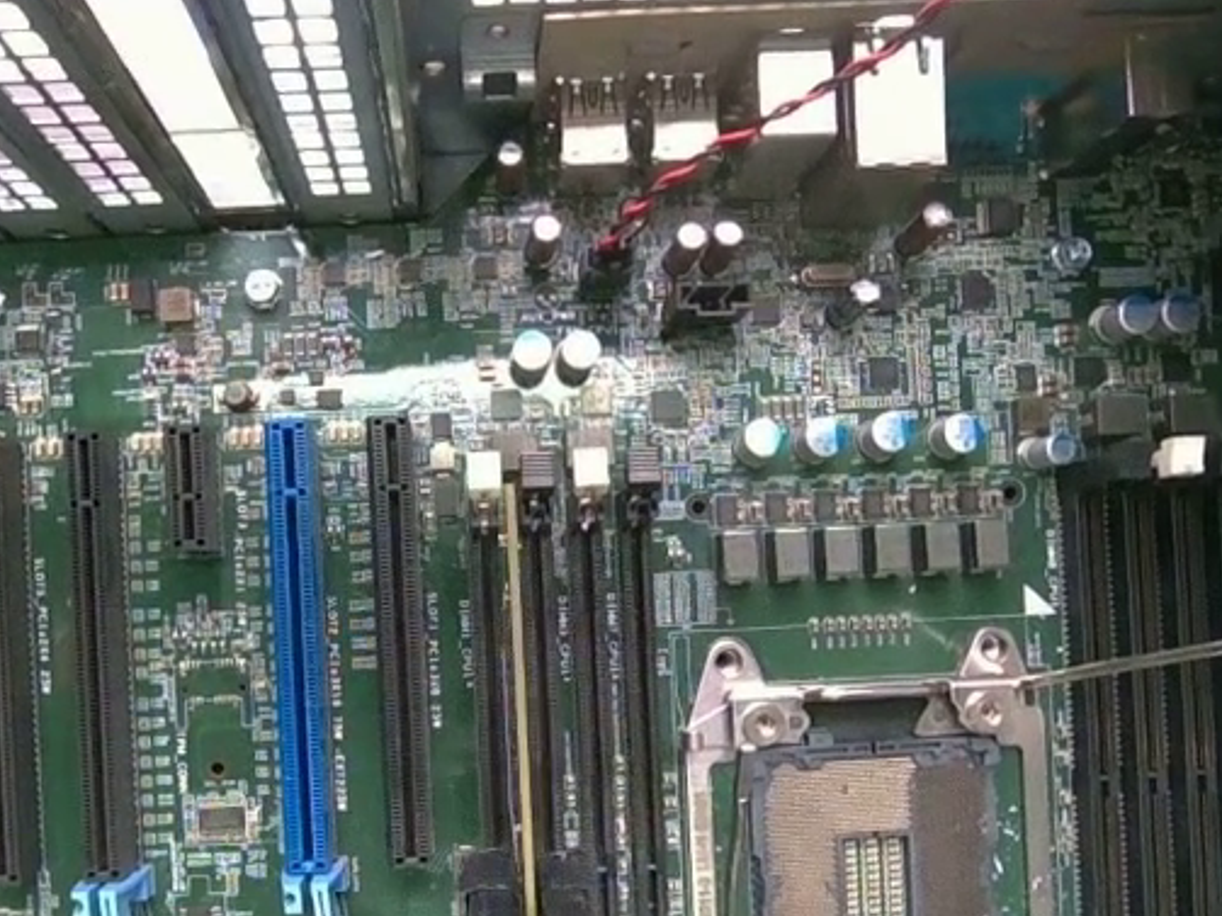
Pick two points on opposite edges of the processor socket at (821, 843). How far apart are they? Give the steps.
Real size ~ 7.8 cm
Edges: (686, 849), (1055, 835)
Size in the image = sqrt((1055 - 686)**2 + (849 - 835)**2) = 369 px
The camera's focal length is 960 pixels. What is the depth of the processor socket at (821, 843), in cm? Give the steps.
Depth = focal length * real size / size in the image = 960 * 7.8 / 369 = 20.3 cm
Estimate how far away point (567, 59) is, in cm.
17.7
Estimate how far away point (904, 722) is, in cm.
19.9
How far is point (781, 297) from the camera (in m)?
0.201
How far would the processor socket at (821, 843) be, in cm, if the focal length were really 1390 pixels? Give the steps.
Depth = focal length * real size / size in the image = 1390 * 7.8 / 369 = 29.4 cm
